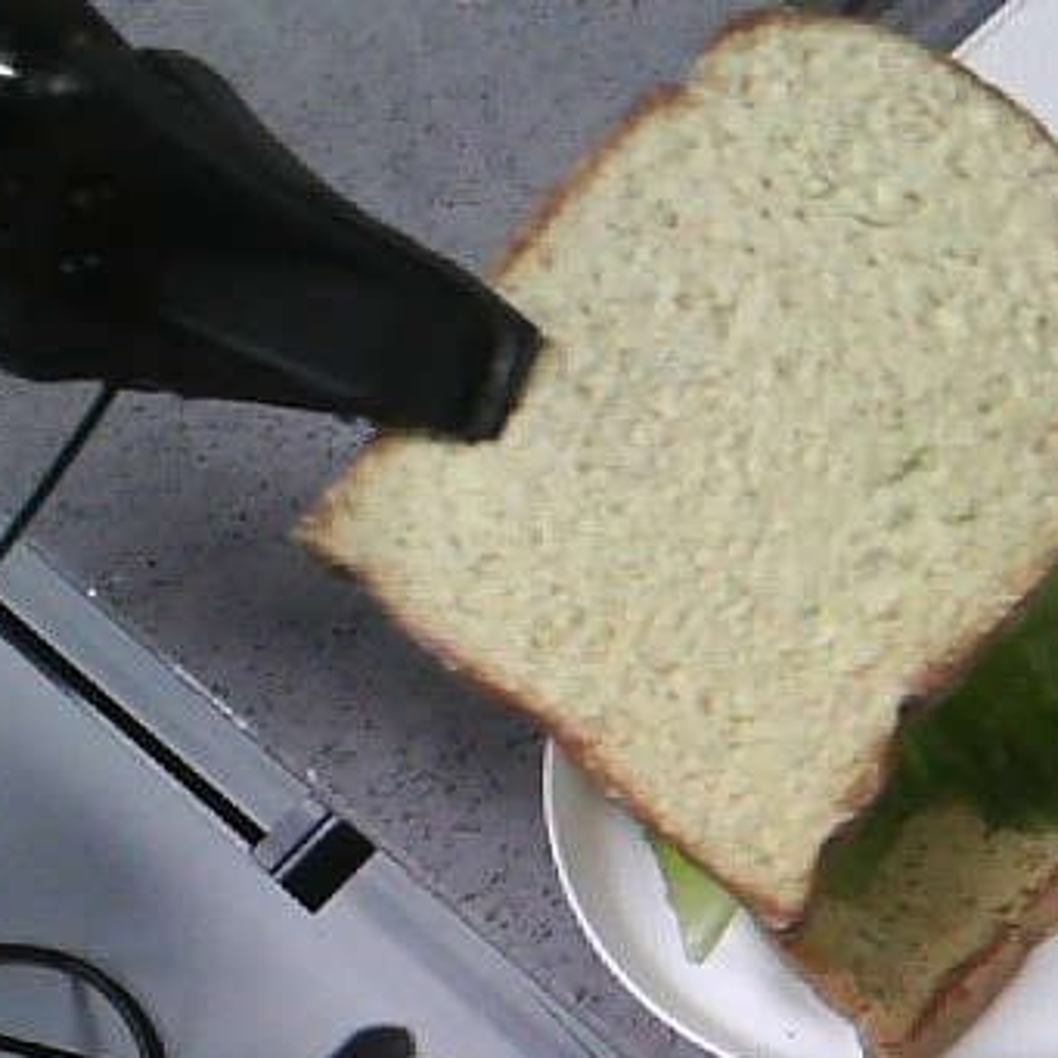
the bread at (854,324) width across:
0.107 m
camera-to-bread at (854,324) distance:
0.256 m
